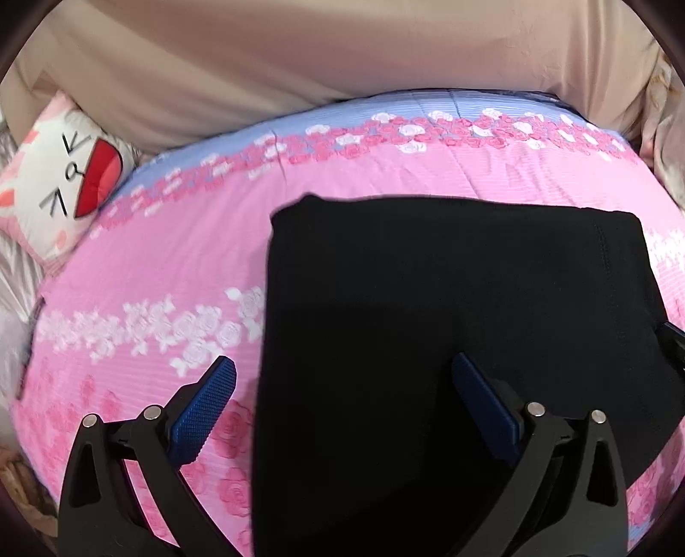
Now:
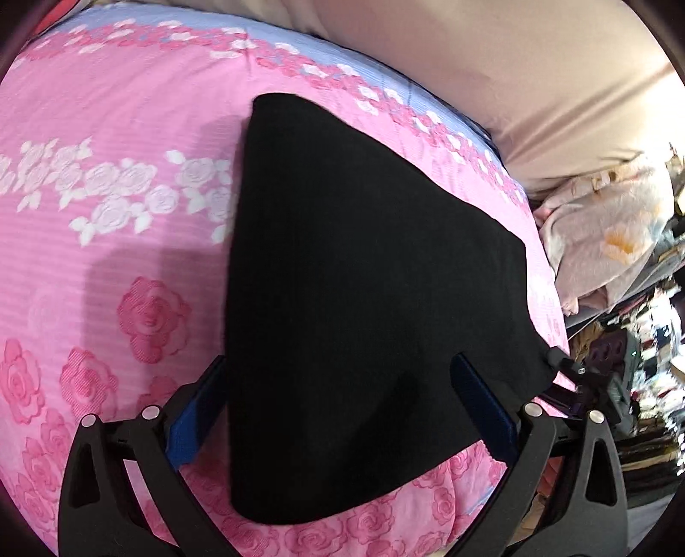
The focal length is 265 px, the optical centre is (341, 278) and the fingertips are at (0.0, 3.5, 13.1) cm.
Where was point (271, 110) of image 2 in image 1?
[283, 227]
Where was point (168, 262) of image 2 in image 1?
[240, 384]
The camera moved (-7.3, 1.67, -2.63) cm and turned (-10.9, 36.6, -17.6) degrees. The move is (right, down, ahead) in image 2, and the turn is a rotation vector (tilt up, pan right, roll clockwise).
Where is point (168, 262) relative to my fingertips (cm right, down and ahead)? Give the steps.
Match in image 1: (240, 384)
Lens distortion: large, but it has little effect on this depth
Without the rotation = (240, 384) rotated by (10.9, -36.6, 17.6) degrees = (-102, 288)
Parallax in x = -102 - 168 = -270 px
Pixels from centre = -102 - 341 = -443 px
Depth = (focal length × move right - pixels from centre × move ahead) / parallax = (265 × (-7.3) - (-443) × (-2.63)) / (-270) = (-1934.5 - 1165.09) / (-270) = -3099.59 / (-270) = 11.5 cm
Right of the camera ≈ -8.8 cm
Down from the camera ≈ -0.9 cm
From the fingertips = (right, down, depth) - fingertips = (-8.8, -0.9, 11.5) - (0.0, 3.5, 13.1) = (-8.8, -4.4, -1.6) cm
Is that point where the fingertips would close? no
